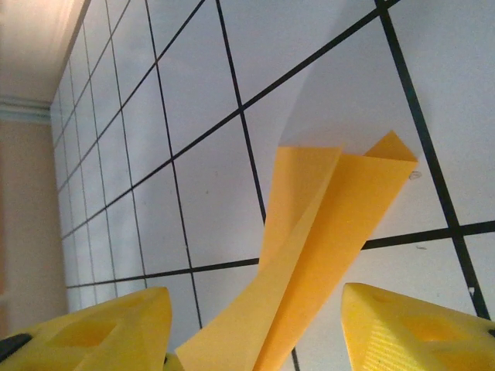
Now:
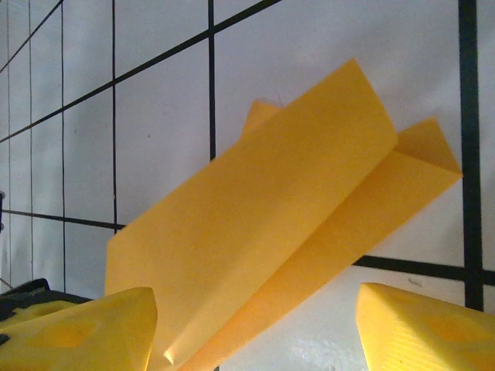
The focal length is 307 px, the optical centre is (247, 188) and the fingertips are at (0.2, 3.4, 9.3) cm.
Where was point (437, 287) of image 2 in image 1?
[436, 247]
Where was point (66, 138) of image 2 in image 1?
[138, 210]
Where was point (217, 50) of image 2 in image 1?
[248, 121]
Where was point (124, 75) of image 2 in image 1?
[180, 152]
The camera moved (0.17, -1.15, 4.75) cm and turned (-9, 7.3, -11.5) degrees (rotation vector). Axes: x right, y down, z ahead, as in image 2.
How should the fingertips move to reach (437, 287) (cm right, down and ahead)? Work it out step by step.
Match in image 1: (436, 247)
Lens distortion: small
Without the rotation = (436, 247) rotated by (9, -7.3, 11.5) degrees = (373, 226)
Shift in x = 373 - 437 = -64 px
Pixels from centre = 373 - 247 = 126 px
Depth = (focal length * move right - pixels from centre * move ahead) / shift = (307 * 0.17 - 126 * 4.75) / (-64) = (52.19 - 598.5) / (-64) = -546.31 / (-64) = 8.5 cm
Right of the camera = (x - centre x) * depth / focal length = (437 - 247) * 8.5 / 307 = 5.3 cm
Down from the camera = (y - centre y) * depth / focal length = (287 - 188) * 8.5 / 307 = 2.7 cm
From the fingertips = (right, down, depth) - fingertips = (5.3, 2.7, 8.5) - (0.2, 3.4, 9.3) = (5.1, -0.7, -0.8) cm
Would the fingertips close on that exact spot? no
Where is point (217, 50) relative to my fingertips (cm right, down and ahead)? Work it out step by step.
Match in image 1: (248, 121)
Lens distortion: small
Without the rotation = (248, 121) rotated by (9, -7.3, 11.5) degrees = (227, 66)
Shift in y = 66 - 50 = 16 px
Pixels from centre = 66 - 188 = -122 px
Depth = (focal length * move down - pixels from centre * move ahead) / shift = (307 * (-1.15) - (-122) * 4.75) / 16 = (-353.05 - (-579.5)) / 16 = 226.45 / 16 = 14.2 cm
Right of the camera = (x - centre x) * depth / focal length = (217 - 247) * 14.2 / 307 = -1.4 cm
Down from the camera = (y - centre y) * depth / focal length = (50 - 188) * 14.2 / 307 = -6.4 cm
From the fingertips = (right, down, depth) - fingertips = (-1.4, -6.4, 14.2) - (0.2, 3.4, 9.3) = (-1.6, -9.8, 4.9) cm
Would the fingertips close on that exact spot? no
